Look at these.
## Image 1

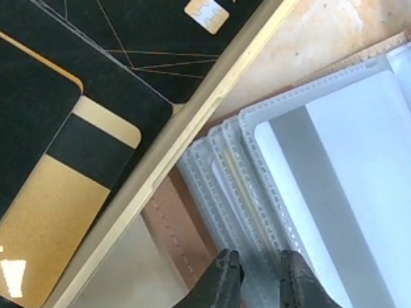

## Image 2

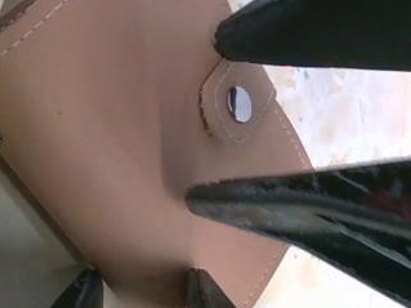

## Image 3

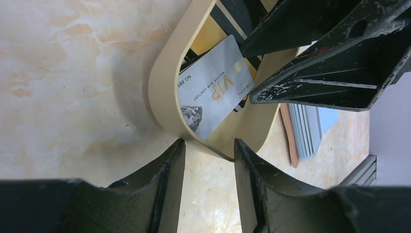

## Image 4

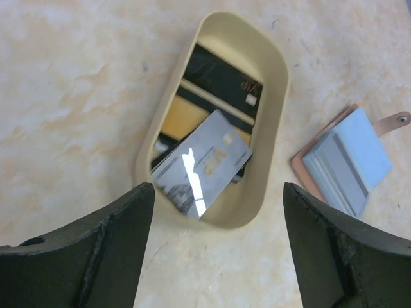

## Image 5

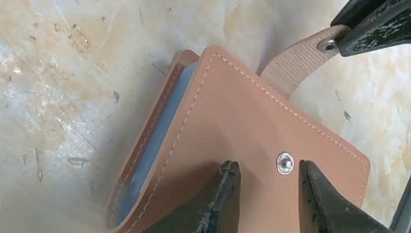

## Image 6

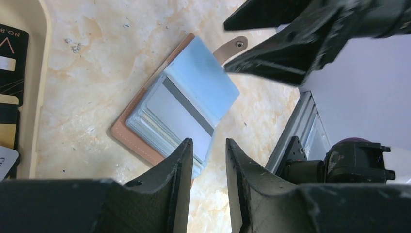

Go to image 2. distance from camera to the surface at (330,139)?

approximately 0.247 m

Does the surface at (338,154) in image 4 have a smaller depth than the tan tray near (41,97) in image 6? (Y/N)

N

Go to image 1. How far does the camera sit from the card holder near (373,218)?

approximately 0.154 m

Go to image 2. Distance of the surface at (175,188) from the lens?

approximately 0.140 m

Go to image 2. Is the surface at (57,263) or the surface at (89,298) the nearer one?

the surface at (89,298)

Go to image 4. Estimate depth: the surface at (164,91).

approximately 0.249 m

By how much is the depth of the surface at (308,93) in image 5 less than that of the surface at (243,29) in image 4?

0.037 m

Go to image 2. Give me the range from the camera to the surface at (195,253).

approximately 0.146 m

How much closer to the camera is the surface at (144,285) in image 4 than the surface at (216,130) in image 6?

0.077 m

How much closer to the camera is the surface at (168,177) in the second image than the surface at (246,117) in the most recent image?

0.206 m

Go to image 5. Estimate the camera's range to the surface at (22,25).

approximately 0.140 m

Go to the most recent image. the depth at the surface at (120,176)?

approximately 0.180 m

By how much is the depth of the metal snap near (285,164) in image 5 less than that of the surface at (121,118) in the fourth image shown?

0.057 m

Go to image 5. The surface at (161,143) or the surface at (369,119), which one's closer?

the surface at (161,143)

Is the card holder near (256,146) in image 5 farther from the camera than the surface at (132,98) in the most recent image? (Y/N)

N

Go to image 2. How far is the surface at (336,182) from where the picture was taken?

approximately 0.099 m

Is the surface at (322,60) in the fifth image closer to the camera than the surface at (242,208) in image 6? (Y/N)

N

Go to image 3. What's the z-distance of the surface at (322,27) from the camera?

approximately 0.168 m

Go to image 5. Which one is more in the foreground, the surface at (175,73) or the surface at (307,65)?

the surface at (175,73)

